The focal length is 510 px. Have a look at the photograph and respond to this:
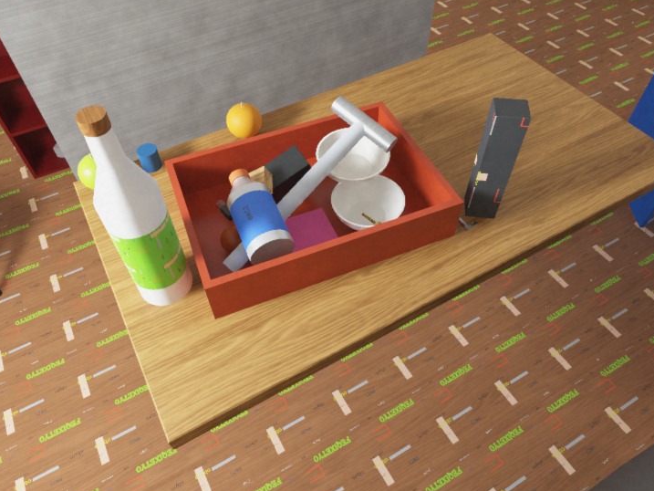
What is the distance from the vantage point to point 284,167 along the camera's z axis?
0.789 metres

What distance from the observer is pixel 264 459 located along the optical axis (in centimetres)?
140.7

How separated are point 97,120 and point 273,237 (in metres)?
0.256

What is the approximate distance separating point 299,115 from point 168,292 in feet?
1.488

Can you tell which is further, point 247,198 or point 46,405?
point 46,405

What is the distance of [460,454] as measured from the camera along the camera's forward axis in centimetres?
141.3

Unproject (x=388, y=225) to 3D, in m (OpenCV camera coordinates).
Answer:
(0.084, -0.027, 0.707)

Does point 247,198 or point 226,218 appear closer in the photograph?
point 247,198

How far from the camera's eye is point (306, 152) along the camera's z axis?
88.6cm

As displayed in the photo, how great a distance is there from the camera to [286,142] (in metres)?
0.852

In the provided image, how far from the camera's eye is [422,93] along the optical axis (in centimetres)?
101.8

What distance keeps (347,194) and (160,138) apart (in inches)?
21.90

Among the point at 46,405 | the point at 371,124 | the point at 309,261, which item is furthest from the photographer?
the point at 46,405

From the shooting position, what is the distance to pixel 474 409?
148.9 centimetres

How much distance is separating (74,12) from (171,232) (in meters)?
0.525

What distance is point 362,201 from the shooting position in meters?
0.829

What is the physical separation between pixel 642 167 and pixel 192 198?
2.507 ft

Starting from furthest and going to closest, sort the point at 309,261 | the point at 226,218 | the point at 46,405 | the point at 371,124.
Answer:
the point at 46,405
the point at 226,218
the point at 371,124
the point at 309,261

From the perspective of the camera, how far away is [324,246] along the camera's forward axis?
2.249 ft

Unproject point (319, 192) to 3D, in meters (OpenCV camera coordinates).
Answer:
(-0.012, -0.089, 0.848)

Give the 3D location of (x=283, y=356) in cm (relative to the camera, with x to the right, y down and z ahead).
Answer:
(-5.7, 14.4, 66.9)

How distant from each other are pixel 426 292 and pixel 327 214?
7.94 inches
